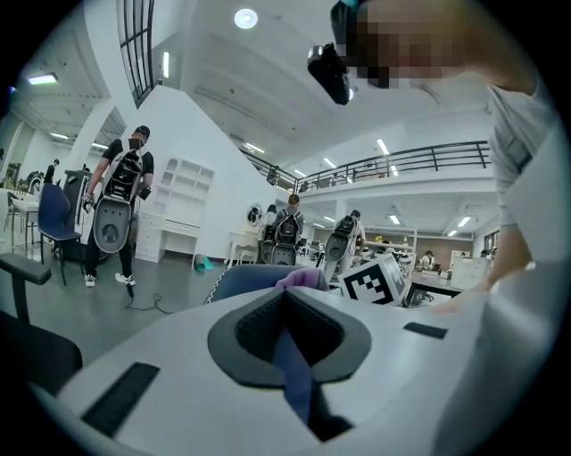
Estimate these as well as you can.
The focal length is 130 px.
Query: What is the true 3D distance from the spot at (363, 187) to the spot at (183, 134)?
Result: about 425 centimetres
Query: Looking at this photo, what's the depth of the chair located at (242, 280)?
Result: about 20 centimetres
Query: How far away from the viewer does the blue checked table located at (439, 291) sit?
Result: not in this picture
